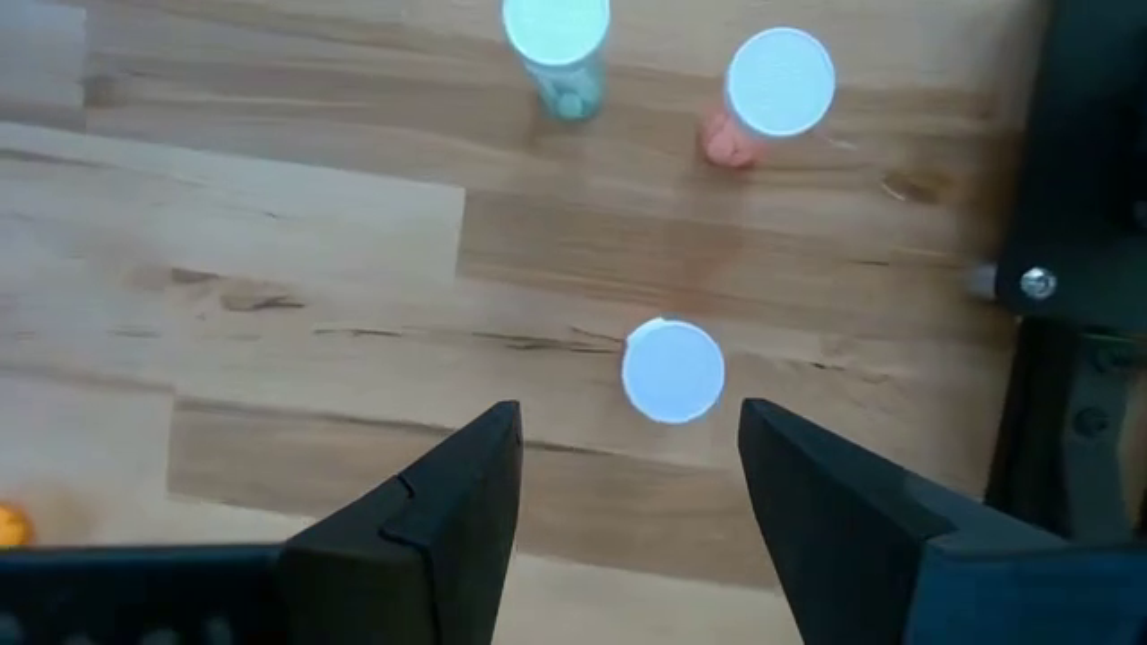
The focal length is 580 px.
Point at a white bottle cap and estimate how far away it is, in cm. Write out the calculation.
Location: (556, 27)
Edge pixels: (506, 33), (606, 33)
Apparent span = 606 - 506 = 100 px
Physical span: about 2.5 cm
Depth = focal length * physical span / apparent span = 580 * 2.5 / 100 = 14.5 cm
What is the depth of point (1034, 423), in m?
0.199
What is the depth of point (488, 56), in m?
0.207
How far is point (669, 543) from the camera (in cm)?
22.3
